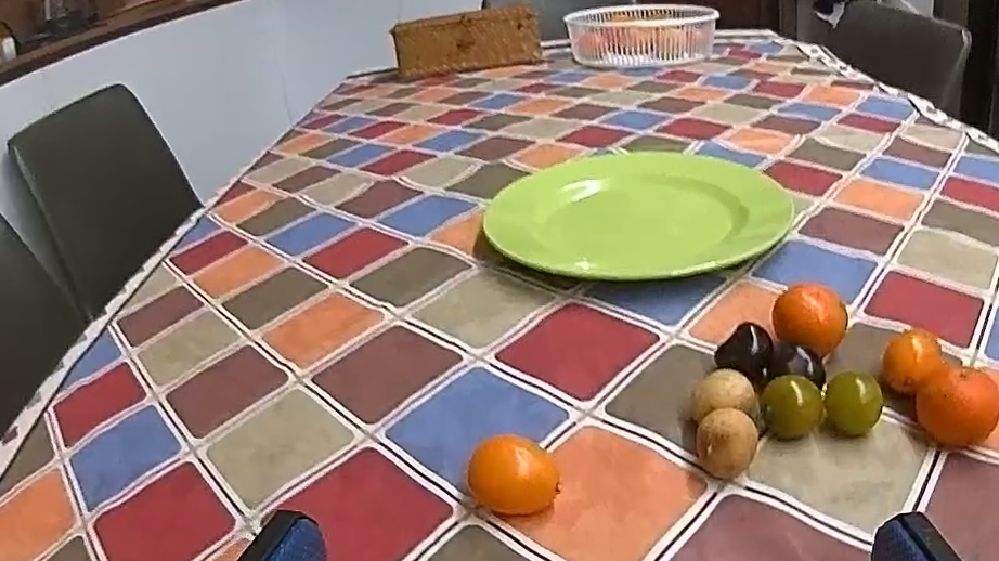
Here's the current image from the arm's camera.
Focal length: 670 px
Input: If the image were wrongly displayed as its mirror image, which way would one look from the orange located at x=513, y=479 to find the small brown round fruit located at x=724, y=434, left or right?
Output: left
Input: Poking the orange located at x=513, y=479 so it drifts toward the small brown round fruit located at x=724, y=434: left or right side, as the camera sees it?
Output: left
